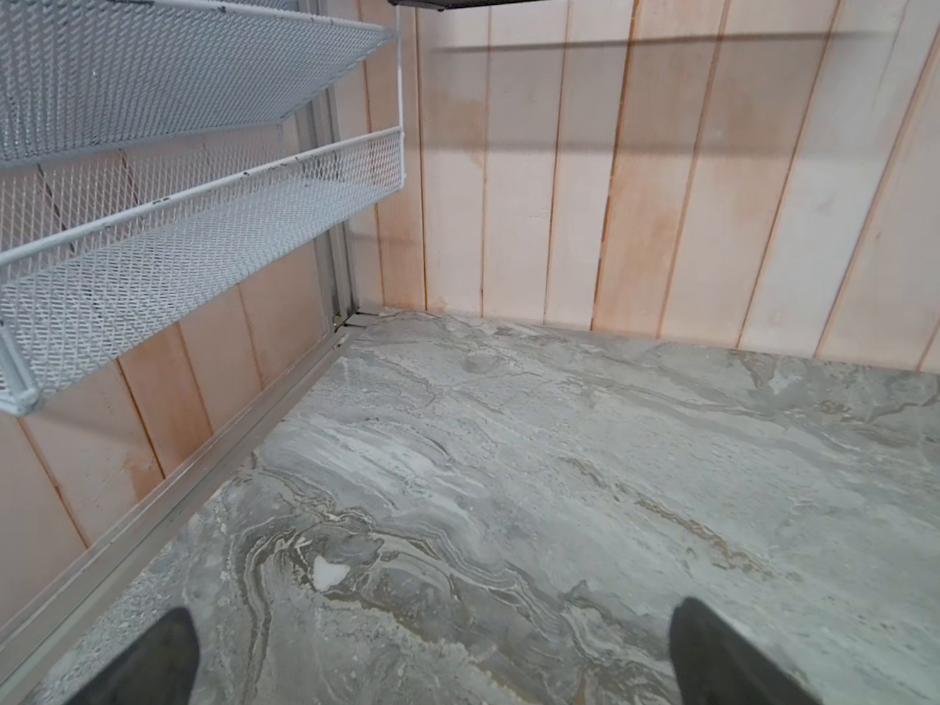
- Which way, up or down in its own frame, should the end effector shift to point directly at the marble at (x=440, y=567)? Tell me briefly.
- Move the gripper down.
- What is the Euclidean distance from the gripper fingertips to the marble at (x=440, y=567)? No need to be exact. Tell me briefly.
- I'd put it at 17 cm.
